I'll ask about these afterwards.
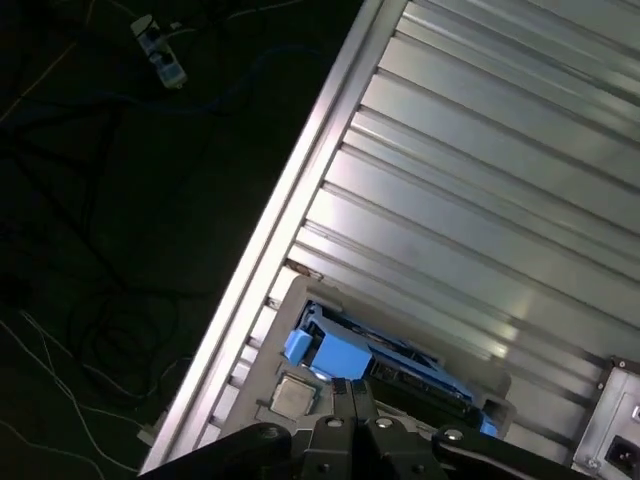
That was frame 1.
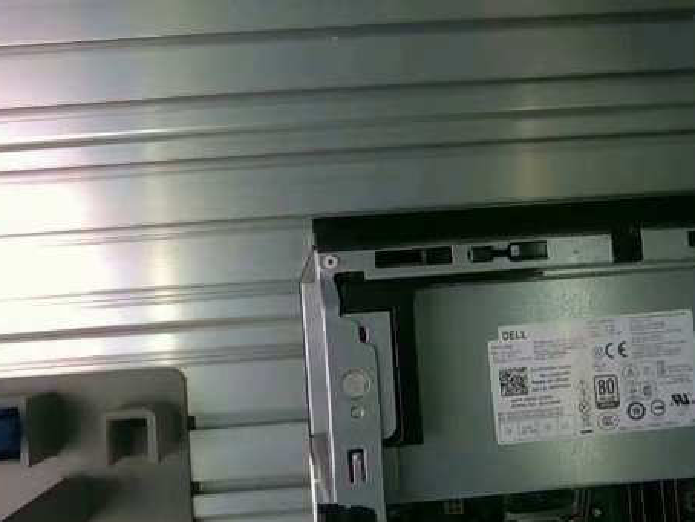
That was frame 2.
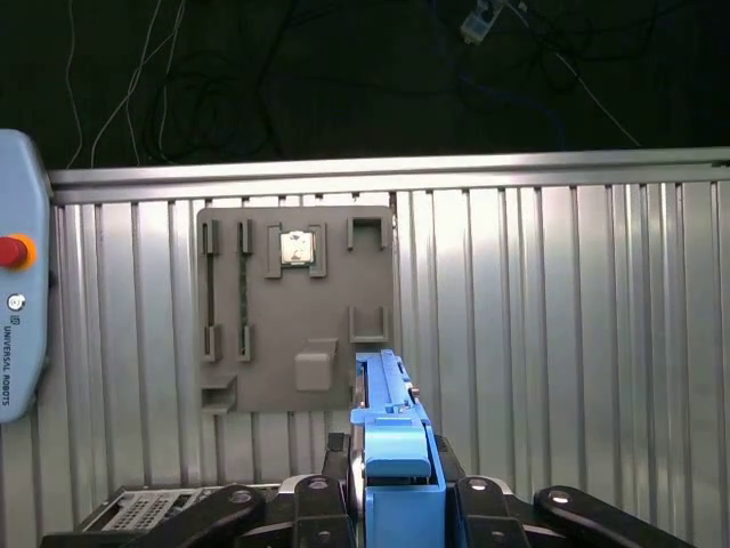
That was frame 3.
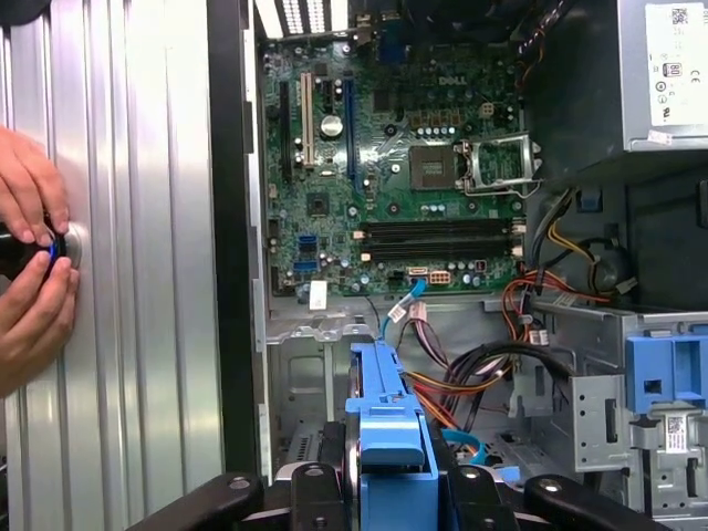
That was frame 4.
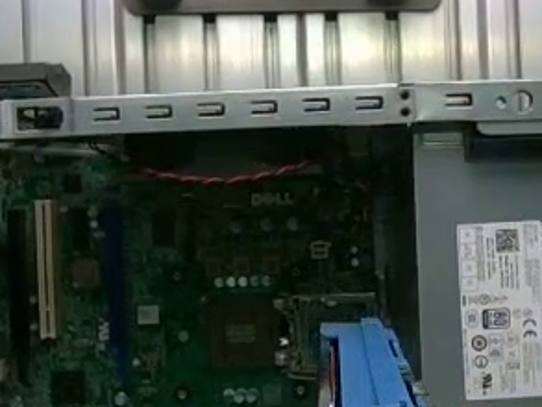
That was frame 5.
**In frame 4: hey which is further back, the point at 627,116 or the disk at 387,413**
The point at 627,116

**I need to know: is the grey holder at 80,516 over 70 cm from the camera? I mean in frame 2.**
Nope

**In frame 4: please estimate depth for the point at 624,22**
27.8 cm

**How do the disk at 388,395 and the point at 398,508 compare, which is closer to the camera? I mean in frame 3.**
The point at 398,508

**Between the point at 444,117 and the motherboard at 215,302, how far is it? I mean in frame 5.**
21.7 cm

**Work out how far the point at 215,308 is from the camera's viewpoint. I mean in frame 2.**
36.9 cm

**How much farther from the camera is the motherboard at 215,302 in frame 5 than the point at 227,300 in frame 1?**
10.0 cm

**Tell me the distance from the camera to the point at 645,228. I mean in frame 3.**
50.0 cm

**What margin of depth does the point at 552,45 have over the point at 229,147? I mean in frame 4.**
10.6 cm

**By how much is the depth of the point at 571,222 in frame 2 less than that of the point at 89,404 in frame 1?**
97.6 cm

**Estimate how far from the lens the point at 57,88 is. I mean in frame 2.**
37.5 cm

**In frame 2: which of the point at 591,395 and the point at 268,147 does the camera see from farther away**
The point at 268,147

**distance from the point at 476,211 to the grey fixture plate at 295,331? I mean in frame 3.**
23.5 cm

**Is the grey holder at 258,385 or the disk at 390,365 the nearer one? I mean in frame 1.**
The disk

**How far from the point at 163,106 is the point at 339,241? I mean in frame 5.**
18.4 cm

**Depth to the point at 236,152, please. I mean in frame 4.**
26.0 cm

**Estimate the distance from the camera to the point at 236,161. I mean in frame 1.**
121.7 cm

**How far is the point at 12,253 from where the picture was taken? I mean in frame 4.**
38.2 cm

